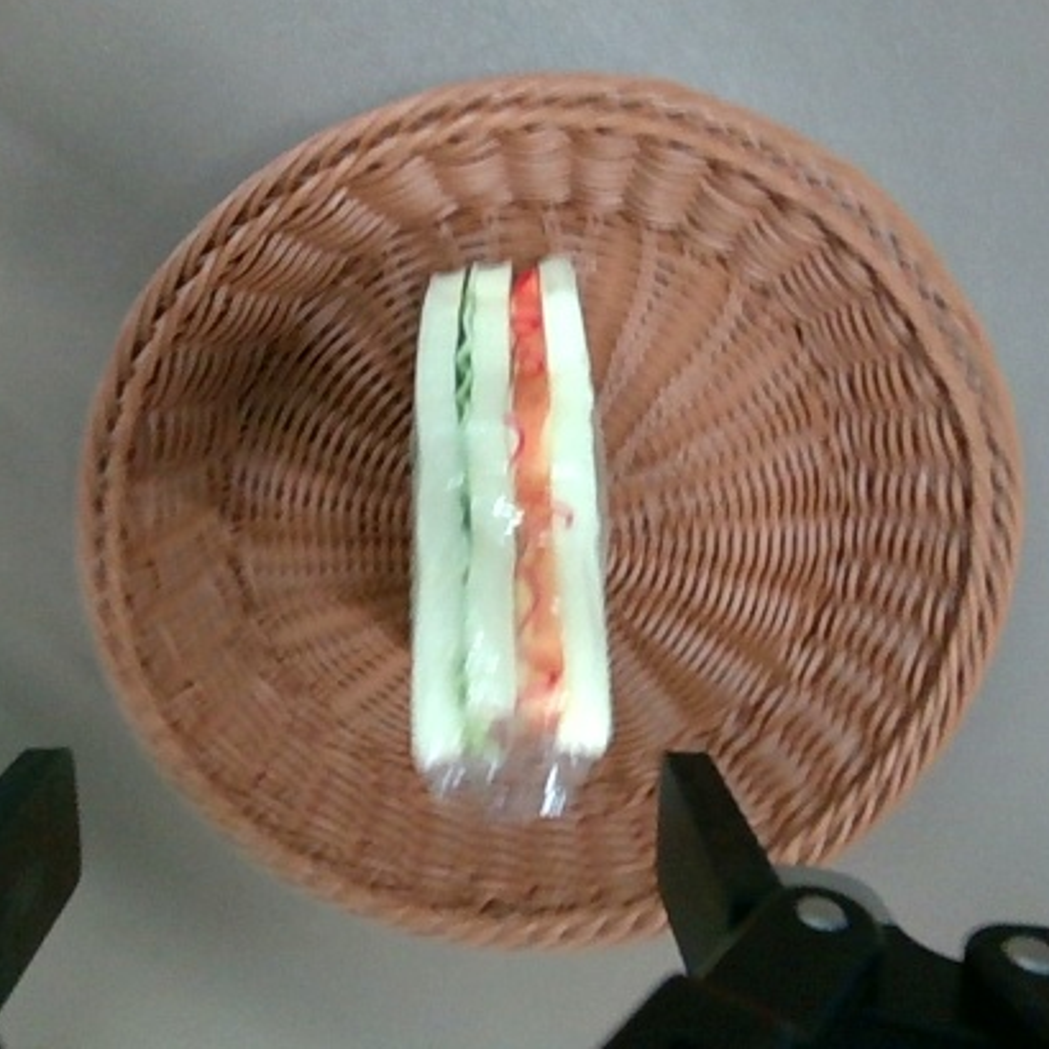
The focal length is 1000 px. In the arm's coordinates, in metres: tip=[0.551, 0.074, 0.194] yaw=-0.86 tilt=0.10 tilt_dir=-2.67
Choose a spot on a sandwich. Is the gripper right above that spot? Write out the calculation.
Sandwich: pixel (507, 538)
Spot straight below the gripper: (411, 533)
Offset right in the image: about 0.025 m
Offset up in the image: about 0.000 m
Image right, in the arm's axes = (cos(yaw), sin(yaw)) = (cos(-0.86), sin(-0.86)) = (0.652, -0.758)
Image up, in the arm's axes = (-sin(yaw), cos(yaw)) = (0.758, 0.652)
Move = offset right * image right + offset up * image up = 0.025 * (0.652, -0.758) + 0.000 * (0.758, 0.652) = (0.016, -0.019) m
Target = tip + move = (0.551, 0.074) + (0.016, -0.019) = (0.567, 0.055) m
Distance to move = sqrt(0.016^2 + (-0.019)^2) = 0.025 m
Lined up (within 0.02 m)? 0.025 >= 0.02, so no
